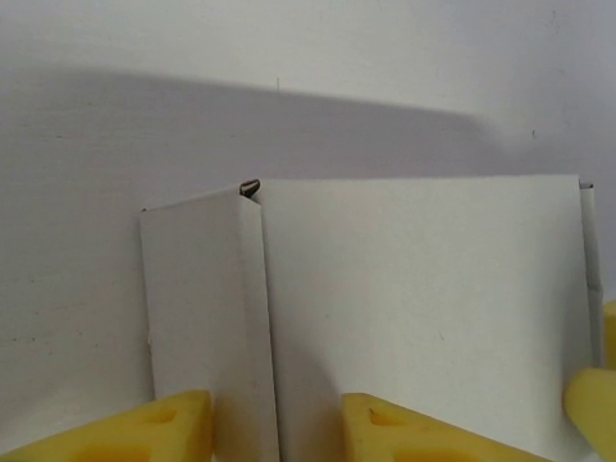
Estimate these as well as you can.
From where this photo was taken, how far away is pixel 69,129?
10.2 cm
How far into the scene is pixel 67,343, counting from the camera?
10.0 cm
State how much farther from the camera pixel 346,21 is than pixel 113,36.
5.4 cm
I'd like the distance from the camera to pixel 256,408.
8.5 cm
Which sits in front relative to the camera, pixel 384,406 or pixel 585,76?
pixel 384,406
How far is it from pixel 113,36 over to pixel 585,76?
28.4 cm
Estimate how far pixel 67,343 lies from pixel 256,408 in the physical scene.
4.5 cm
